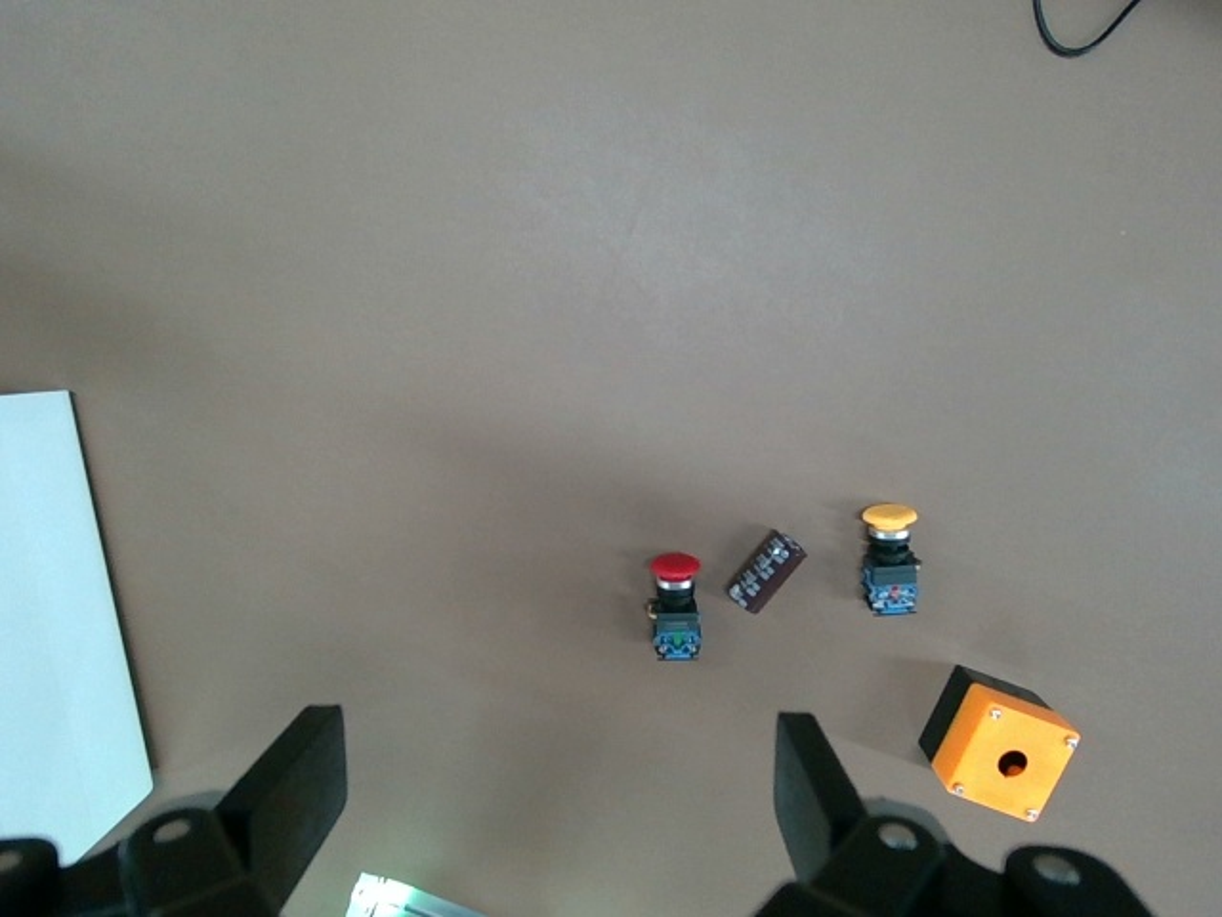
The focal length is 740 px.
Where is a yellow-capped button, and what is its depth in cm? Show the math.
Position in the image: (888, 516)
Opposite edges: (862, 518), (917, 518)
Apparent span = 917 - 862 = 55 px
Actual span ≈ 3.9 cm
Distance = focal length × actual span / apparent span = 740 × 3.9 / 55 = 52.5 cm
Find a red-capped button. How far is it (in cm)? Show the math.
Position in the image: (673, 568)
Opposite edges: (652, 567), (699, 567)
Apparent span = 699 - 652 = 47 px
Actual span ≈ 3.6 cm
Distance = focal length × actual span / apparent span = 740 × 3.6 / 47 = 56.7 cm
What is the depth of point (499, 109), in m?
0.532
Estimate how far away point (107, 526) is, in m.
0.607
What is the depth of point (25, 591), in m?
0.527
